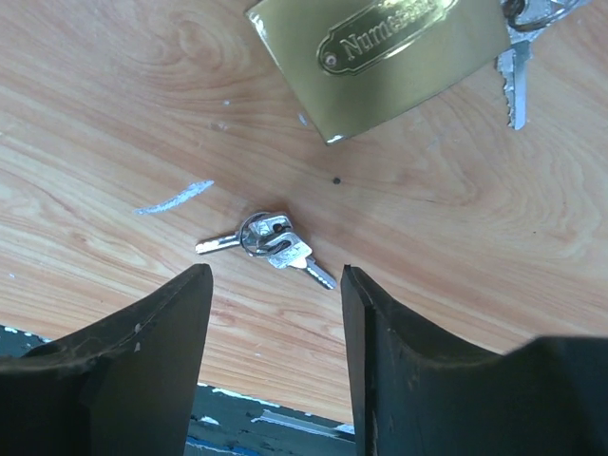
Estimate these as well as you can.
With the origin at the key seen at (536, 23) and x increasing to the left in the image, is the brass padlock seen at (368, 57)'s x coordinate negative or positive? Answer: positive
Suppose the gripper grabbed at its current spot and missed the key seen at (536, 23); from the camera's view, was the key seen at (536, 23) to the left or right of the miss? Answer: right
